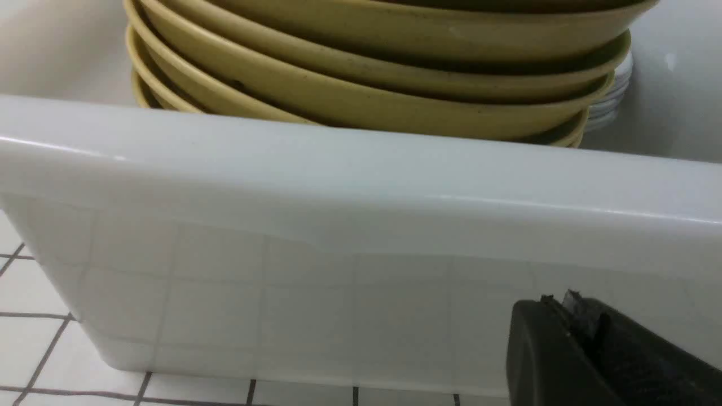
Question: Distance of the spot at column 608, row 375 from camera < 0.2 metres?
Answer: yes

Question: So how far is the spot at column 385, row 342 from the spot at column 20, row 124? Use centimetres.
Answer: 13.3 centimetres

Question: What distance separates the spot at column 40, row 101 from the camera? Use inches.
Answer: 4.9 inches

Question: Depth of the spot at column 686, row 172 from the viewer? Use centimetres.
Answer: 12.8 centimetres

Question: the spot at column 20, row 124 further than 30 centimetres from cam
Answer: no

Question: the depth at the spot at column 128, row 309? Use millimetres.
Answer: 179 millimetres

